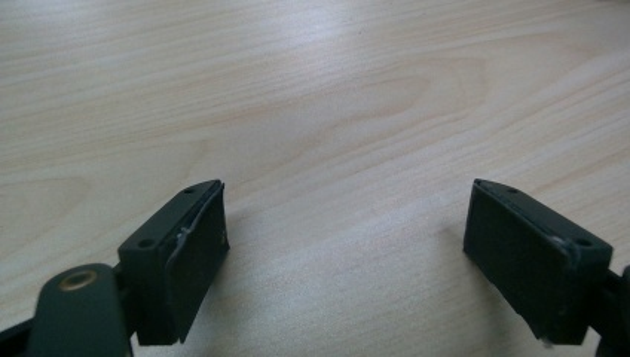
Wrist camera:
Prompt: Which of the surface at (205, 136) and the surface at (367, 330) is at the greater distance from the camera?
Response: The surface at (205, 136), I'd say.

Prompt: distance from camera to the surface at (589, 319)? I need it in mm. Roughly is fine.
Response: Its depth is about 61 millimetres.

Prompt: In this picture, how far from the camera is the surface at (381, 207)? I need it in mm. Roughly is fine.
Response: That's 111 millimetres.

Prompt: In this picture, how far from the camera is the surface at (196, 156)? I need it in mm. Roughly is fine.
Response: It's about 121 millimetres away.

